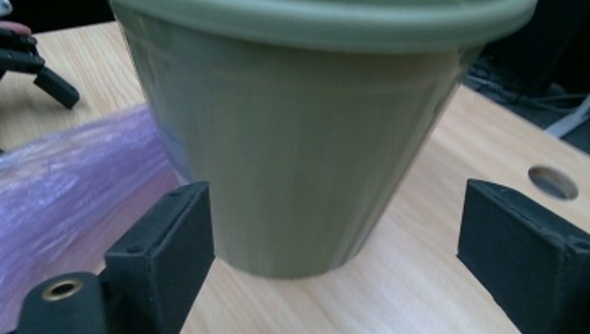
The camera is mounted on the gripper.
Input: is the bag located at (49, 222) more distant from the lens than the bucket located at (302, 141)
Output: Yes
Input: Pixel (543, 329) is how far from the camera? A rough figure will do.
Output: 68 mm
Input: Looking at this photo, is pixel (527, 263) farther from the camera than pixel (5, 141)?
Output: No
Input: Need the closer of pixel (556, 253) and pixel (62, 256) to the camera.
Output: Pixel (556, 253)
